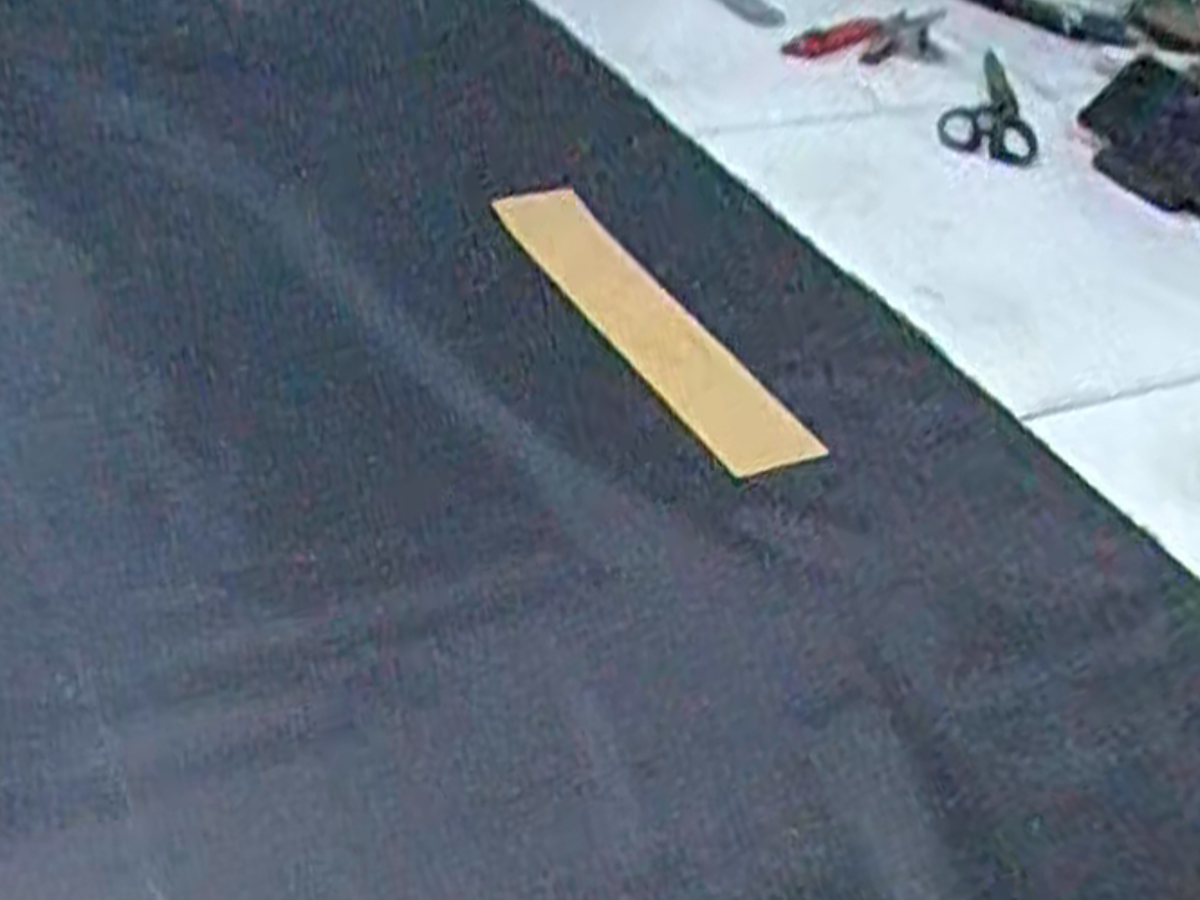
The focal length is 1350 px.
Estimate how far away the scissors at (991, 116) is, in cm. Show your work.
Edge pixels: (1000, 60), (940, 143)
Actual span across the view: about 9.0 cm
Apparent span = sqrt((1000 - 940)^2 + (143 - 60)^2) = 102 px
Distance from the camera = focal length * actual span / apparent span = 1350 * 9.0 / 102 = 119.1 cm
